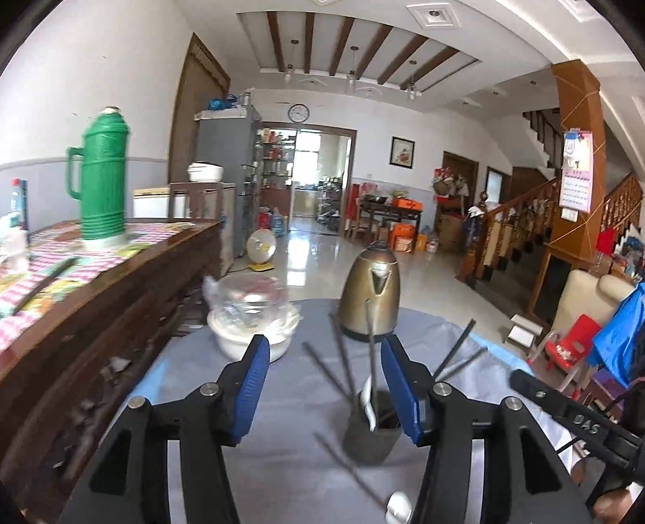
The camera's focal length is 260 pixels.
Find the distance between the surface at column 307, row 412 and the camera.
[A] 82.3 centimetres
[B] 54.5 centimetres
[C] 36.2 centimetres
[D] 24.0 centimetres
-> C
The dark carved wooden sideboard near column 116, row 305 vs the brass-coloured electric kettle near column 371, row 299, which is nearer the lens?
[A] the dark carved wooden sideboard
[B] the brass-coloured electric kettle
-> A
depth from camera for the surface at column 291, row 278
[A] 152.6 centimetres
[B] 249.2 centimetres
-> B
The surface at column 522, row 178 and the dark cylindrical utensil cup near column 371, row 429: which is further from the camera?
[A] the dark cylindrical utensil cup near column 371, row 429
[B] the surface at column 522, row 178
-> B
What's the camera's distance to the white ceramic spoon near column 367, row 399?
[A] 6.8 centimetres
[B] 14.0 centimetres
[C] 28.5 centimetres
[D] 3.3 centimetres
-> C
How far from the camera would you say the surface at column 335, row 244 is?
[A] 252.1 centimetres
[B] 398.8 centimetres
[C] 100.7 centimetres
[D] 159.3 centimetres
-> B
what is distance of the surface at column 458, row 470 to the camera
[A] 2.3 centimetres
[B] 7.0 centimetres
[C] 4.0 centimetres
[D] 12.0 centimetres
-> C
